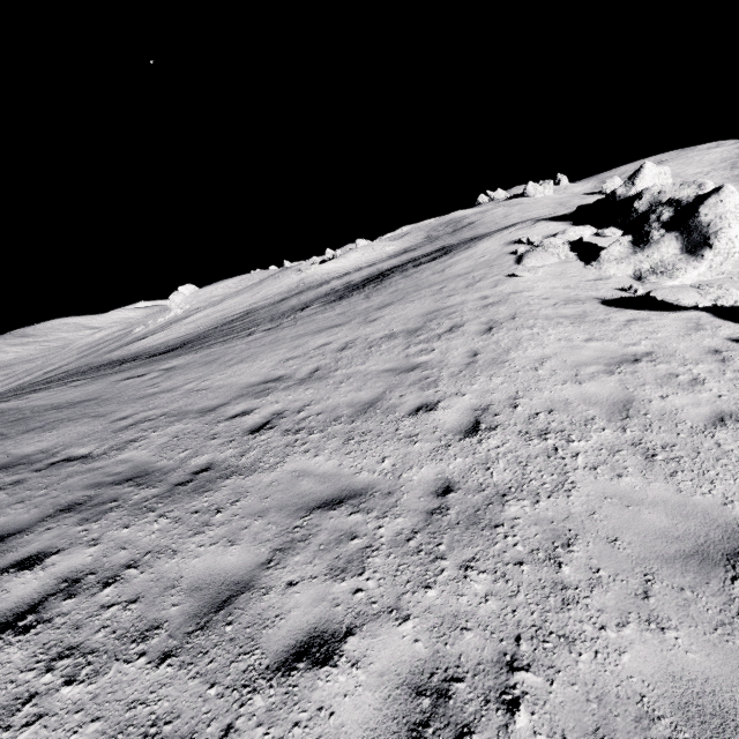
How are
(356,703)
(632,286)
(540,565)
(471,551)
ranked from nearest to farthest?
1. (356,703)
2. (540,565)
3. (471,551)
4. (632,286)

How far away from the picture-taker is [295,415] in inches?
297

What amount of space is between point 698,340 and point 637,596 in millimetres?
6258

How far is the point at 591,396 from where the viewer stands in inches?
232

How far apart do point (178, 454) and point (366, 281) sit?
1836 cm

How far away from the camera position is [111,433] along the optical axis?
887 centimetres

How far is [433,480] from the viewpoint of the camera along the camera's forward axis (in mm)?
4895

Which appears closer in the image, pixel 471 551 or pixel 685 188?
pixel 471 551

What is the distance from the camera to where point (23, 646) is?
11.4ft

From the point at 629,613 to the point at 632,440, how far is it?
2.63 metres

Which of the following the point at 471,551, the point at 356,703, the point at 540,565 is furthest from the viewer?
the point at 471,551

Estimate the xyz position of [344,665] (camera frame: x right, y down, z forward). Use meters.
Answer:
(-0.19, 2.29, 2.85)

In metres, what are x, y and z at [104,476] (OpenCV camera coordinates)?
(-4.84, 1.95, 6.75)

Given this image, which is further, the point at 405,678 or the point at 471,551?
the point at 471,551

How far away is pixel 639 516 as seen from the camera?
149 inches

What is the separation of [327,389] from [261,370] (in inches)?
138

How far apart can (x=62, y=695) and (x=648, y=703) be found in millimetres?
4345

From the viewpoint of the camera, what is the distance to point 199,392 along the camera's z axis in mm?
10594

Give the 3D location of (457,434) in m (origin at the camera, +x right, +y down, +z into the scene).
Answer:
(1.35, 1.00, 5.65)

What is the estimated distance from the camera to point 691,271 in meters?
10.6

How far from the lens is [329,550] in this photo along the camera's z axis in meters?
4.03

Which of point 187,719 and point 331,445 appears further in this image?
point 331,445

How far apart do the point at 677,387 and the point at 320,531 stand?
5797 millimetres
